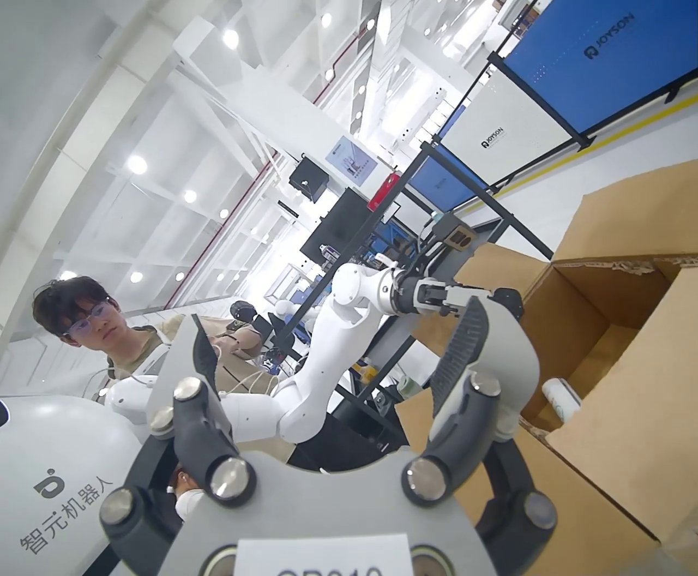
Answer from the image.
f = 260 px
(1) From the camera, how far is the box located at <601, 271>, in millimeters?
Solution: Around 331 millimeters
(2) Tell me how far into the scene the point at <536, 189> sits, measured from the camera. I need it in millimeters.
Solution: Around 2443 millimeters
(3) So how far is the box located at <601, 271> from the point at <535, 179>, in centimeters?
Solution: Around 307.2 centimeters
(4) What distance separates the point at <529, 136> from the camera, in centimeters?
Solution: Around 248.5 centimeters
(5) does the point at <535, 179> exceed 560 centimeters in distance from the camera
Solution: No
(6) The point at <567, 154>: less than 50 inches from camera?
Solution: No
